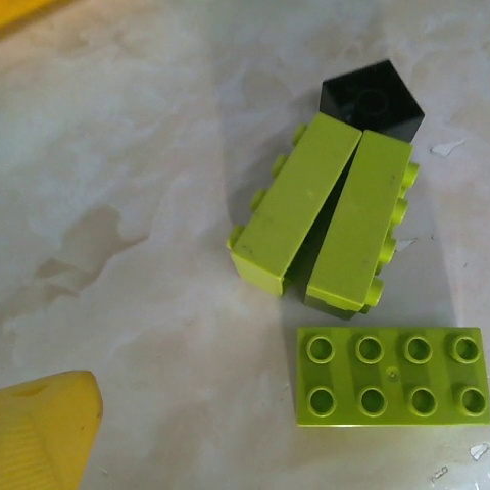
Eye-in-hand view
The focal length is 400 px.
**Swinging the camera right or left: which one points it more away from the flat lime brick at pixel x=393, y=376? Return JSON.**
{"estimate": "left"}

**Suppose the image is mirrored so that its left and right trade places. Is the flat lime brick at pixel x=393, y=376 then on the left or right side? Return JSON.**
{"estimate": "left"}

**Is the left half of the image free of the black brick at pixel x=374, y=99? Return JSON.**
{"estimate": "yes"}

